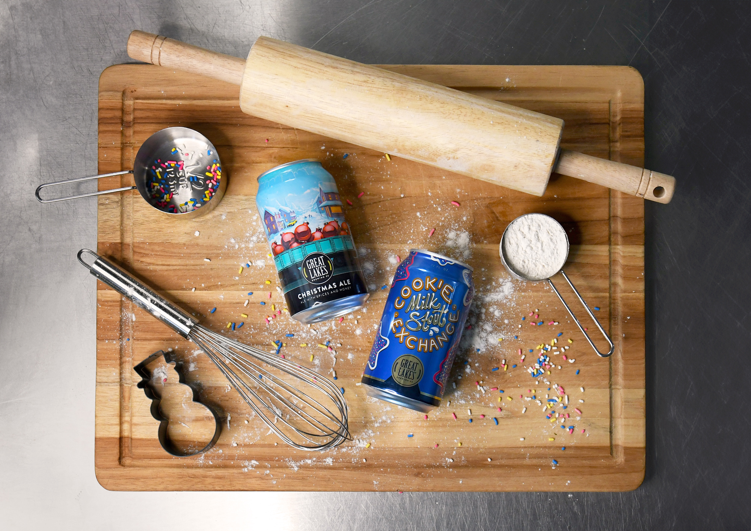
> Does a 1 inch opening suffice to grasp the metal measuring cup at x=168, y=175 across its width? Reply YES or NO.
NO.
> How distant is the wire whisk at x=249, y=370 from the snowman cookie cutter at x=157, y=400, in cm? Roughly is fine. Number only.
8
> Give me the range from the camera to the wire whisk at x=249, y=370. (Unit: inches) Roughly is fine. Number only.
20
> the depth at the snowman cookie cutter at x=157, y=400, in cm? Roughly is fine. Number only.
51
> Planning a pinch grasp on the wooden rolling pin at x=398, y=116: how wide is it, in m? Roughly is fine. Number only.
0.05
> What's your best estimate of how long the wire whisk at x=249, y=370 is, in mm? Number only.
265
